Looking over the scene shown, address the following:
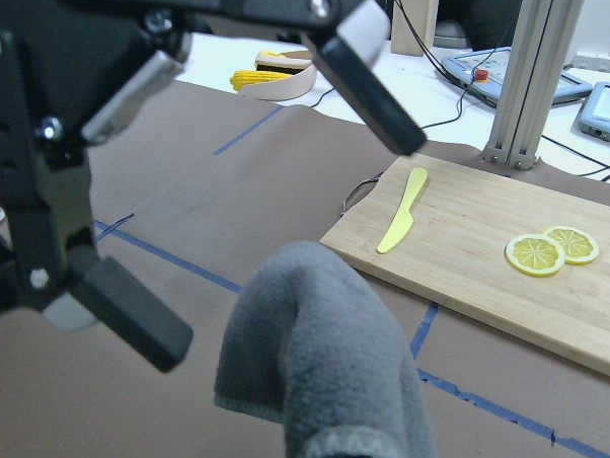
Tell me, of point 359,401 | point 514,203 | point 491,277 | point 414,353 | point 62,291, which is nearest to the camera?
point 359,401

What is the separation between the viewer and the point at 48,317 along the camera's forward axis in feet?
0.530

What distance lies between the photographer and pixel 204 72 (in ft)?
4.067

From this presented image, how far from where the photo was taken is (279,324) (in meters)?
0.173

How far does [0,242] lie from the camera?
15.7cm

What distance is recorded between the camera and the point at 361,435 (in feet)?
0.431

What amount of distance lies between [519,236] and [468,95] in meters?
0.652

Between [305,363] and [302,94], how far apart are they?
1047 mm

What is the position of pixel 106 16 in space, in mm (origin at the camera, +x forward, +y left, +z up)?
(134, 57, 61)

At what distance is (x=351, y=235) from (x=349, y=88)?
405 mm

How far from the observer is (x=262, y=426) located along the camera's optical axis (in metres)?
0.386

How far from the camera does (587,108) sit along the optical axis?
945mm

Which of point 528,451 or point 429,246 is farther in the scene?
point 429,246

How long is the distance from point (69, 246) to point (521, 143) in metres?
0.612

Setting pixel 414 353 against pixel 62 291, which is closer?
pixel 62 291

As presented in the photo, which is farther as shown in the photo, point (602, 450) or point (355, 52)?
point (602, 450)

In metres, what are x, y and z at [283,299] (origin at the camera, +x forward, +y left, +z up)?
(0.172, 0.008, -0.026)

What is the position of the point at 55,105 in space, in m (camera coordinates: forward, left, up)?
(0.141, 0.076, 0.037)

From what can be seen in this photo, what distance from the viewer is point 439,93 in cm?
109.3

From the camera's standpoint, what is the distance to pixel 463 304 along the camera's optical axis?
1.506 ft

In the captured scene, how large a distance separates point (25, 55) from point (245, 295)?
0.354 feet

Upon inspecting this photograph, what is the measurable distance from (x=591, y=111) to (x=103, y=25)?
1035 mm

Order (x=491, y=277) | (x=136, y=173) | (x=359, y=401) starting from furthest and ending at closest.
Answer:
(x=136, y=173), (x=491, y=277), (x=359, y=401)
